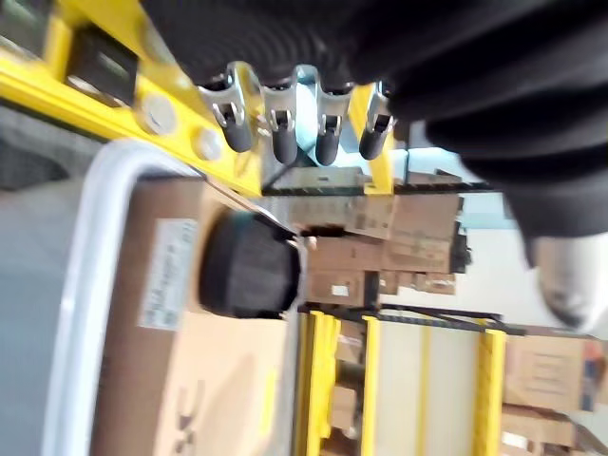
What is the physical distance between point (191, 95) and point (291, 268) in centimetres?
55.1

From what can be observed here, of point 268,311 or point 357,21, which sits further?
point 268,311

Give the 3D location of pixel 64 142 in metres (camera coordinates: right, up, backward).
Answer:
(-0.565, 0.235, -0.676)

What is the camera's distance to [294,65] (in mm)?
69

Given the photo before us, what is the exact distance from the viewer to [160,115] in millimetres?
657

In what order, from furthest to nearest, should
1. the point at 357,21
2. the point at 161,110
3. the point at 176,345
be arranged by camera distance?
the point at 161,110, the point at 176,345, the point at 357,21

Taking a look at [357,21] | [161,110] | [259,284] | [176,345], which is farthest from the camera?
[161,110]

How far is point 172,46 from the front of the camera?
2.63 inches

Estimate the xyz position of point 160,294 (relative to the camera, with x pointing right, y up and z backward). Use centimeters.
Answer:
(-17.1, -5.7, -33.7)

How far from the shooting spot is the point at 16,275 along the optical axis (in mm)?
366

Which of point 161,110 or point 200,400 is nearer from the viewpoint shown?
point 200,400

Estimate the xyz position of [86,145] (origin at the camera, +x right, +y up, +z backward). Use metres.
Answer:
(-0.548, 0.242, -0.725)

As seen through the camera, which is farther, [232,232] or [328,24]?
[232,232]

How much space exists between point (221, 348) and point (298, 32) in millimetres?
398

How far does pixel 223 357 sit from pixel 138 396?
0.106 meters

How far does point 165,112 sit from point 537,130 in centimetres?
75.3

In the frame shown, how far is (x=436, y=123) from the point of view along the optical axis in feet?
0.248

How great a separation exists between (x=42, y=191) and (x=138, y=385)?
0.910ft

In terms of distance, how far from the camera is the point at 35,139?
0.623 m

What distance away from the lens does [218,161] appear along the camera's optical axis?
2.878 ft

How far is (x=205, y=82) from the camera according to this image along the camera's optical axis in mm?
84

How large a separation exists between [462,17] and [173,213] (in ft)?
1.162

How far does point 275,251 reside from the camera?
0.481m
